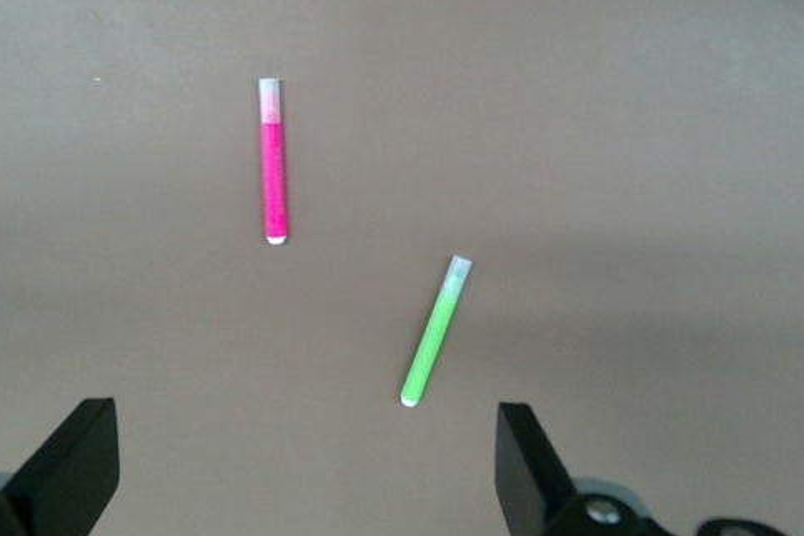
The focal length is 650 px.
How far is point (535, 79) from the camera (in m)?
0.509
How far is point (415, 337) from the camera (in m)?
0.535
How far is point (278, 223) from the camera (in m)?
0.519
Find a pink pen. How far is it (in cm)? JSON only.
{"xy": [273, 173], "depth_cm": 51.6}
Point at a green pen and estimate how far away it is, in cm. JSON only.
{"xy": [458, 272], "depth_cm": 52.1}
